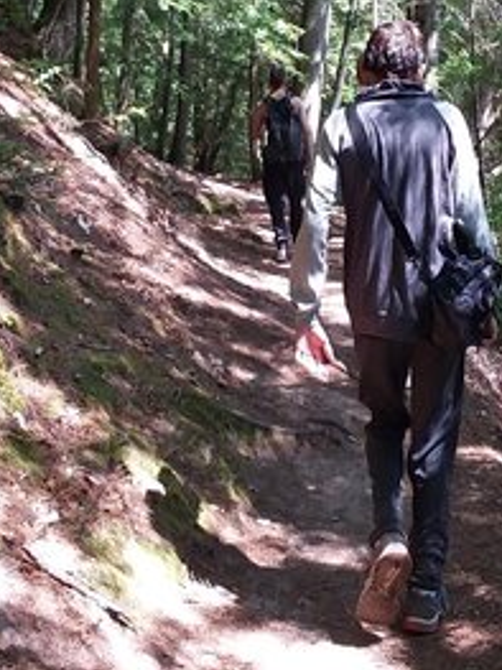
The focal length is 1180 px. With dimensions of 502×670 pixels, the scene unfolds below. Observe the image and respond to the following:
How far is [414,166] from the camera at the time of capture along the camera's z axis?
14.6 feet

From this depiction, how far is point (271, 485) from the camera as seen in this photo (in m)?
6.42

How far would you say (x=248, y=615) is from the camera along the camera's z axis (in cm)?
506

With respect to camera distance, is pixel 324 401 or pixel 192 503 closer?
pixel 192 503

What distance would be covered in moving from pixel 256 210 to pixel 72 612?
12616mm

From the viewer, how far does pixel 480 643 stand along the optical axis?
4.90 meters

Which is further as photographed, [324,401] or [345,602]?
[324,401]

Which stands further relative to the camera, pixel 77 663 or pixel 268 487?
pixel 268 487

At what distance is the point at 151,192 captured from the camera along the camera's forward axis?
13116 millimetres

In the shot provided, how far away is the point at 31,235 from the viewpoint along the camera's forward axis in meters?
7.19

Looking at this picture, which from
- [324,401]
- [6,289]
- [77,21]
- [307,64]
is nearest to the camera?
[6,289]

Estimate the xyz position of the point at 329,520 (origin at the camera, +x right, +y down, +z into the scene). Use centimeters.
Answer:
(40, 93, 615)

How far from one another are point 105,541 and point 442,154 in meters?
1.99

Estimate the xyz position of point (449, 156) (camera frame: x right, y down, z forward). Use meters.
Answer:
(0.77, -0.69, 4.49)

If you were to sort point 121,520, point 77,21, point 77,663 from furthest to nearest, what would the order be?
point 77,21 → point 121,520 → point 77,663

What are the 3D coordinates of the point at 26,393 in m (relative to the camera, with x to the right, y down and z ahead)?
(-0.98, 0.25, 5.33)

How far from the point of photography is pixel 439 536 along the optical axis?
4.74 meters

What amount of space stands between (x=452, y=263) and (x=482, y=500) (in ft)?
8.54

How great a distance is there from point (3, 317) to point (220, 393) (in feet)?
5.95

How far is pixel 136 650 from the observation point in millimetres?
4463

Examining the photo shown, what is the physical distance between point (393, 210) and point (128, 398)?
215 cm

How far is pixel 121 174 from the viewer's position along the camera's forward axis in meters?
12.4

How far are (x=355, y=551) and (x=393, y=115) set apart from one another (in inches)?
89.5
